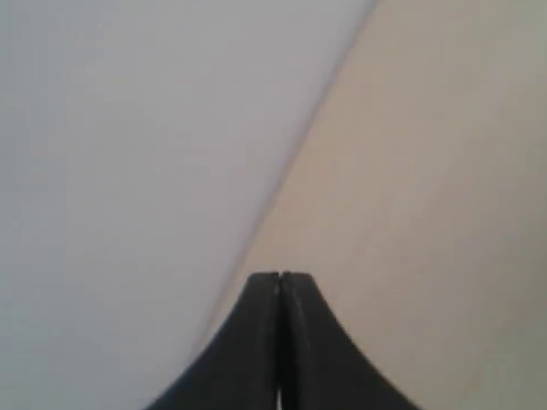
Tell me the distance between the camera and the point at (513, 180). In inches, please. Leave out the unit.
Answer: 12.0
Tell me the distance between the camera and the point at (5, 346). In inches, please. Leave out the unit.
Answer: 16.0
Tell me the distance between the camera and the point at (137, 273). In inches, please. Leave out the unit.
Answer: 17.1
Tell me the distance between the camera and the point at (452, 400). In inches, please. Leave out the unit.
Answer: 13.1
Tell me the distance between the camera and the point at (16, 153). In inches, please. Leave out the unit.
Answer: 12.7
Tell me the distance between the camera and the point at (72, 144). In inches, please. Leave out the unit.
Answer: 13.2
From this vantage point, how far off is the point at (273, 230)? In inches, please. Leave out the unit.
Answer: 18.3
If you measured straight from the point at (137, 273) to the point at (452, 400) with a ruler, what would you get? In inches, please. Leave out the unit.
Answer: 9.5
